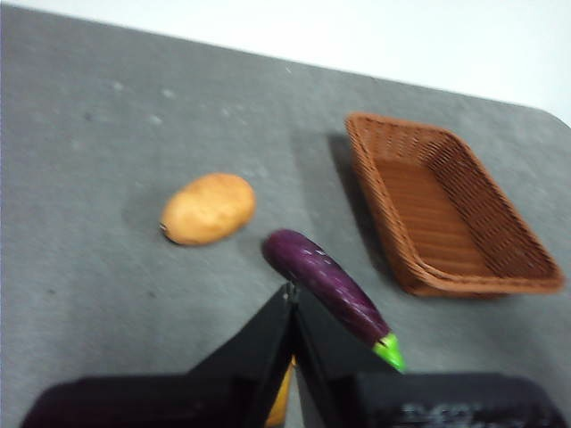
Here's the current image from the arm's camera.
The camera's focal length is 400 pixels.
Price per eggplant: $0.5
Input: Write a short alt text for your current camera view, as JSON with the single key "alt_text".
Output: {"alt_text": "A robot gripper above a grey speckled surface with an eggplant, a rounded orange-brown item and an empty brown basket"}
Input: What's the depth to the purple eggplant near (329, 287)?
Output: Measured from the camera, the purple eggplant near (329, 287) is 363 mm away.
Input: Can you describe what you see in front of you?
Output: A dark grey speckled surface holds a rounded orange-brown item, a dark purple eggplant with a green end, and an empty brown woven basket. My black gripper is at the bottom of the view, partly hiding another yellow-orange object.
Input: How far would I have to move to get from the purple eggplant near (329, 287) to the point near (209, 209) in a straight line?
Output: The estimated distance from the point near (209, 209) to the purple eggplant near (329, 287) is 128 mm.
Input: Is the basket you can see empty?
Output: Yes, the basket looks empty.
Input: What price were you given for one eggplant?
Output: $0.5 per eggplant
